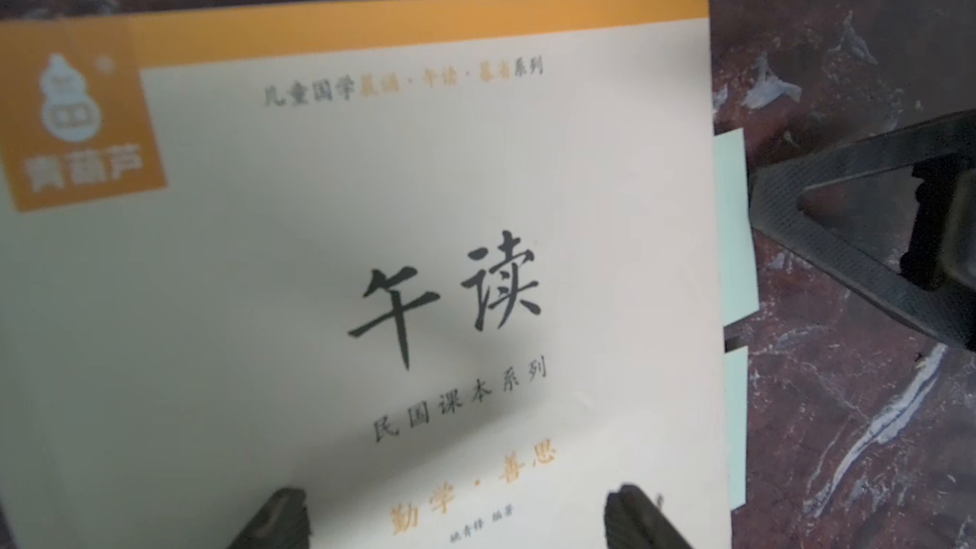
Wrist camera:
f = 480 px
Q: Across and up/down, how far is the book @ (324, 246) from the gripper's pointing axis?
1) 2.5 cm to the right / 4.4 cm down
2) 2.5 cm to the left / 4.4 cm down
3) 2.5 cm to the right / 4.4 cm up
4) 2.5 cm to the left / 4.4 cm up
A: 4) 2.5 cm to the left / 4.4 cm up
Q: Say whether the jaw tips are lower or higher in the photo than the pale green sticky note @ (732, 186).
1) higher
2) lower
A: 2) lower
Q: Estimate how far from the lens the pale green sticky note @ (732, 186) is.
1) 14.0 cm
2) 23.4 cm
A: 1) 14.0 cm
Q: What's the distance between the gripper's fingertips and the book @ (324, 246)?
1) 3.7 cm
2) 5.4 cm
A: 2) 5.4 cm
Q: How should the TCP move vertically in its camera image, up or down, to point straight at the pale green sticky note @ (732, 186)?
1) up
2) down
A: 1) up
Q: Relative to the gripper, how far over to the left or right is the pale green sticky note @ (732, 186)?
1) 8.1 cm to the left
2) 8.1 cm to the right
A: 2) 8.1 cm to the right
